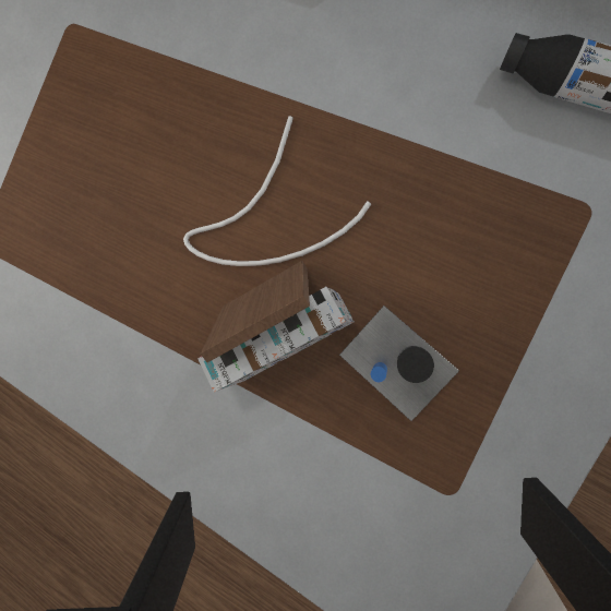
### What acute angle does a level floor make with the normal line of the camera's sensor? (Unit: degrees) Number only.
77

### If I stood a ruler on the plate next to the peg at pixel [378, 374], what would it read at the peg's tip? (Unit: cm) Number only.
4

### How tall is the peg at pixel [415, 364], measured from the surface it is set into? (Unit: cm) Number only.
2

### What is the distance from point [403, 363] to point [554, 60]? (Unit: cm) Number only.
29

